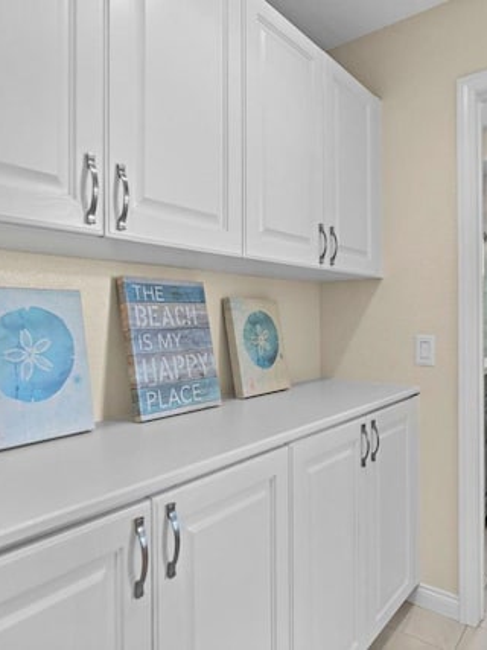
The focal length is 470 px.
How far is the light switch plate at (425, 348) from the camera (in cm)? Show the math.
Endpoints: (425, 334), (425, 366)
Real size ~ 13.4 cm
Size in pixels = 366 - 334 = 32 px
Distance from the camera = focal length * real size / size in pixels = 470 * 13.4 / 32 = 196.8 cm
